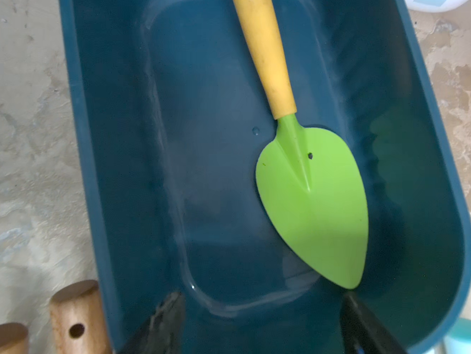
Is the yellow handle at pixel (263, 43) inside 5.4 cm of the manipulator's finger tips? (yes/no)
no
Is the target, the dark blue box at pixel (83, 146), left or right of where the fingers are?
left
For the hand to aim right at the dark blue box at pixel (83, 146), up or down according to its camera?
up
Forward gap along the gripper's pointing direction between gripper tips and the dark blue box at pixel (83, 146) (cm)? Leave out the unit.
3.0
